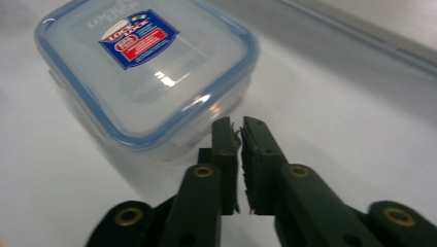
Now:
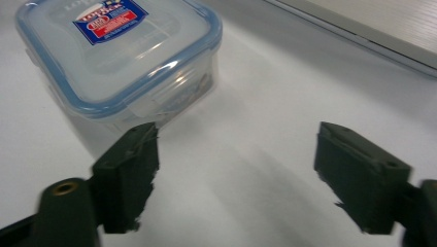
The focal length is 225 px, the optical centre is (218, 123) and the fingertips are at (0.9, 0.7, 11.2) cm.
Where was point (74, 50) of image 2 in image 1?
[106, 76]
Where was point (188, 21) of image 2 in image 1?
[223, 40]
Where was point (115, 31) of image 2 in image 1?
[147, 53]
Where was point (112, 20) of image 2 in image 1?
[141, 39]
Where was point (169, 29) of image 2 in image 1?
[204, 50]
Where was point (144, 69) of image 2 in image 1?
[184, 96]
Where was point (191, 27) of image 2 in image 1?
[227, 47]
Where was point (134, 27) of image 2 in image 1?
[166, 48]
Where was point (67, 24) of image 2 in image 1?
[93, 44]
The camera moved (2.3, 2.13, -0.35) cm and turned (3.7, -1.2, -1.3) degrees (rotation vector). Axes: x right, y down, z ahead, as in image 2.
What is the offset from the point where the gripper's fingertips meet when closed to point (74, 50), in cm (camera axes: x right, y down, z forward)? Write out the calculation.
In image 1: (106, 76)
Lens distortion: small
Without the rotation = (106, 76) rotated by (-3.7, 1.2, 1.3) degrees = (114, 89)
Shift in x = 114 - 74 = 40 px
Pixels from centre = 114 - 218 = -104 px
Depth = (focal length * move right - pixels from centre * move ahead) / shift = (225 * 2.3 - (-104) * (-0.35)) / 40 = (517.5 - 36.4) / 40 = 481.1 / 40 = 12.0 cm
Right of the camera = (x - centre x) * depth / focal length = (74 - 218) * 12.0 / 225 = -7.7 cm
Down from the camera = (y - centre y) * depth / focal length = (50 - 123) * 12.0 / 225 = -3.9 cm
From the fingertips = (right, down, depth) - fingertips = (-7.7, -3.9, 12.0) - (0.9, 0.7, 11.2) = (-8.6, -4.6, 0.8) cm
Is that point where the fingertips would close? no
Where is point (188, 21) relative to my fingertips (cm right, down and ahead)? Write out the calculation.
In image 1: (223, 40)
Lens distortion: small
Without the rotation = (223, 40) rotated by (-3.7, 1.2, 1.3) degrees = (229, 56)
Shift in x = 229 - 188 = 41 px
Pixels from centre = 229 - 218 = 11 px
Depth = (focal length * move right - pixels from centre * move ahead) / shift = (225 * 2.3 - 11 * (-0.35)) / 41 = (517.5 - (-3.85)) / 41 = 521.35 / 41 = 12.7 cm
Right of the camera = (x - centre x) * depth / focal length = (188 - 218) * 12.7 / 225 = -1.7 cm
Down from the camera = (y - centre y) * depth / focal length = (21 - 123) * 12.7 / 225 = -5.8 cm
From the fingertips = (right, down, depth) - fingertips = (-1.7, -5.8, 12.7) - (0.9, 0.7, 11.2) = (-2.6, -6.5, 1.5) cm
Is that point where the fingertips would close? no
